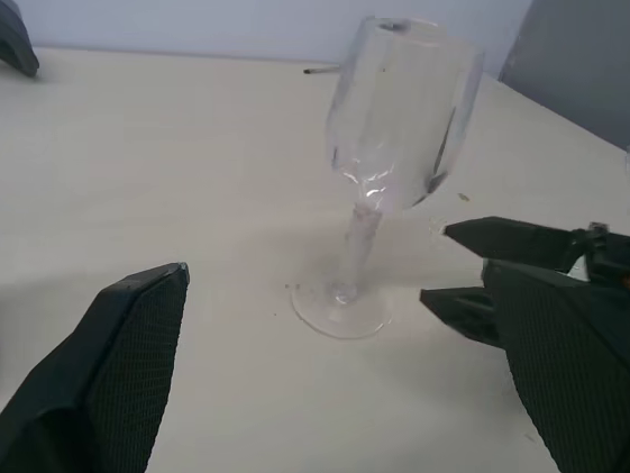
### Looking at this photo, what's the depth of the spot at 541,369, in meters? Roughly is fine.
0.08 m

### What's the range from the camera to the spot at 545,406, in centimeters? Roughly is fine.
8 cm

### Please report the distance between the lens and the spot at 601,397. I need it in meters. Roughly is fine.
0.07 m

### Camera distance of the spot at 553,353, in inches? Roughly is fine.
3 in

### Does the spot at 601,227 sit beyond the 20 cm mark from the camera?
Yep

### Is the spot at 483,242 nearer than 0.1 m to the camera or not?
Nope

